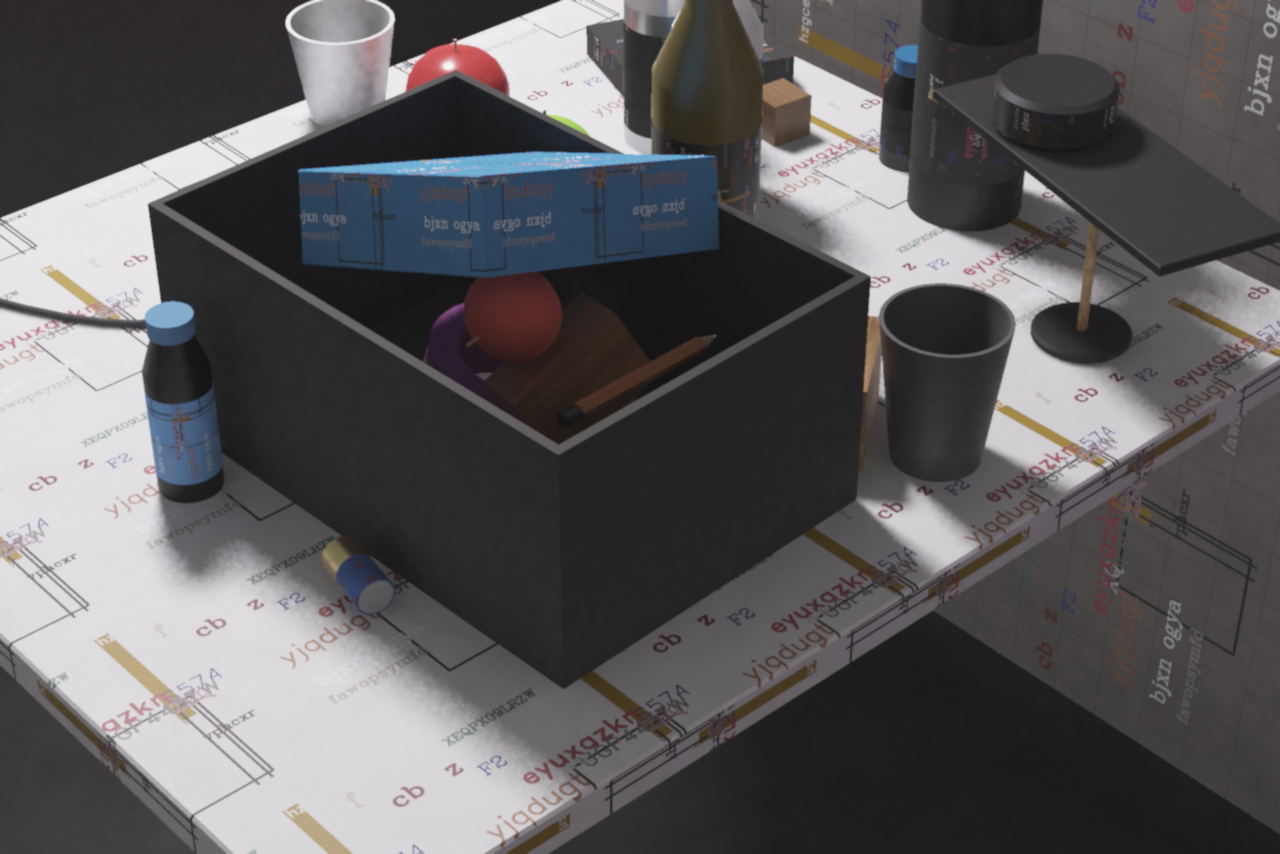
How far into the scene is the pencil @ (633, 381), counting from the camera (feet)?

4.9

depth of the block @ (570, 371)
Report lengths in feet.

4.9

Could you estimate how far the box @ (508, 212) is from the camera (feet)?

4.6

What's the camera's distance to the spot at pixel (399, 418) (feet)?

4.7

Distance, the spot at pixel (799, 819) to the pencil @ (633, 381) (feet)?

2.7

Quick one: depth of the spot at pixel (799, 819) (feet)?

7.3

